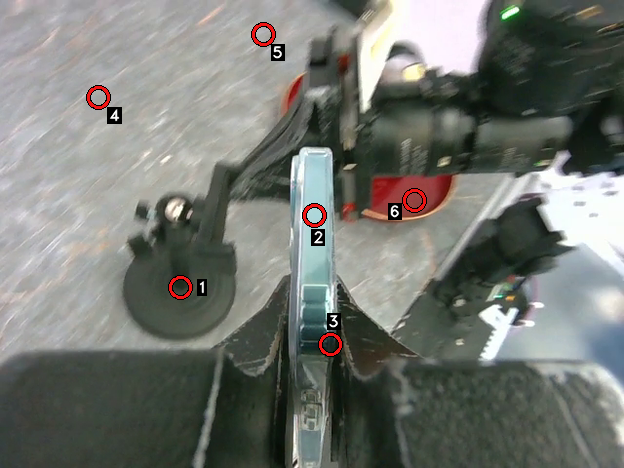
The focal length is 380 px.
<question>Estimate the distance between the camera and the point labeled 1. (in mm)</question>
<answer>396 mm</answer>
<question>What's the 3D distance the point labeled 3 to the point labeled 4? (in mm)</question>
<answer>527 mm</answer>
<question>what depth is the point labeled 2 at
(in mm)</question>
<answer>107 mm</answer>
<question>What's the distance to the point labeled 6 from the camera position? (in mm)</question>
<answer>595 mm</answer>
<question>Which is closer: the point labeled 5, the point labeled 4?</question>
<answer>The point labeled 4</answer>
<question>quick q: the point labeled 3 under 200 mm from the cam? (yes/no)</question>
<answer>Yes</answer>
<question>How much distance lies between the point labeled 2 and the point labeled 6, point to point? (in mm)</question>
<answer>514 mm</answer>
